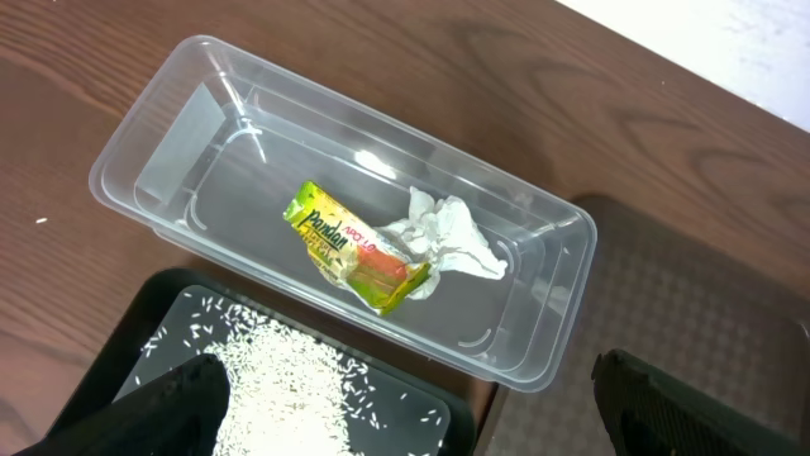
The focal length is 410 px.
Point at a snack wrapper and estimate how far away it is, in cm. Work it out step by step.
Position in the image: (361, 264)
Endpoints: (330, 280), (367, 227)
Size in pixels = √((367 − 330)² + (280 − 227)²) = 65 px
Physical size ≈ 5.3 cm
Depth = focal length × physical size / size in pixels = 410 × 5.3 / 65 = 33.4 cm
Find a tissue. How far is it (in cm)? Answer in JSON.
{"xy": [439, 236], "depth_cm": 33.9}
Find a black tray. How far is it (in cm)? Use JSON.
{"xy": [108, 380], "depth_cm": 30.3}
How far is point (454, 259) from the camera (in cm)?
34.9
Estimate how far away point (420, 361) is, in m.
0.353
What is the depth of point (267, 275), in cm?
26.9
